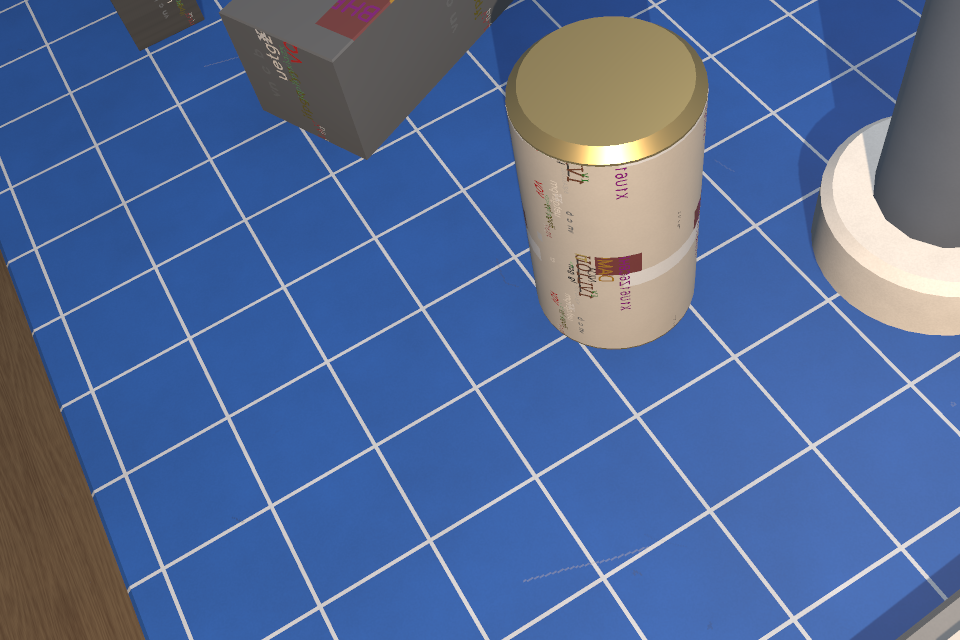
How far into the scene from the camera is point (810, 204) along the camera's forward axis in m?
0.436

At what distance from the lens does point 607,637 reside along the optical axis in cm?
35.1

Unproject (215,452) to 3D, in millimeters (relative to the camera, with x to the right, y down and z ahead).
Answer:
(-109, 54, 412)

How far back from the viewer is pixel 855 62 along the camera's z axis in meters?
0.475

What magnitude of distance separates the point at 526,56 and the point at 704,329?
0.141 metres

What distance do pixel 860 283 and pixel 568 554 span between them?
0.504ft

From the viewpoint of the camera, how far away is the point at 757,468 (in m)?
0.376

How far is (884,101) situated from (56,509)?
3.972 feet

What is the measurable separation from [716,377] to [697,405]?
1.5cm

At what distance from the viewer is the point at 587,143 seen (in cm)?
31.2

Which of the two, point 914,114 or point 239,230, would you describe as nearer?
point 914,114

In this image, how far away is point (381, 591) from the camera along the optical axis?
1.218 feet

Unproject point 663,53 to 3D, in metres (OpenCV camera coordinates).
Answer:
(0.060, -0.087, 0.327)

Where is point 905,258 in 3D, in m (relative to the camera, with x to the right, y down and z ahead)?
(0.159, -0.023, 0.374)

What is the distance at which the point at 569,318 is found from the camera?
39.8 centimetres

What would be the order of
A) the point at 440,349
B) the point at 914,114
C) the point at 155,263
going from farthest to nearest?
the point at 155,263, the point at 440,349, the point at 914,114

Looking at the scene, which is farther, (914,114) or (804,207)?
(804,207)

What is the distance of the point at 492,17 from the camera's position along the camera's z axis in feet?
1.709

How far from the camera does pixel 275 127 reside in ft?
1.662

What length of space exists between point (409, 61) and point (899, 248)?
0.236m

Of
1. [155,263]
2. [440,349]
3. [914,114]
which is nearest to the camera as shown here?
[914,114]

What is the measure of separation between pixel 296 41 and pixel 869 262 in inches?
10.09
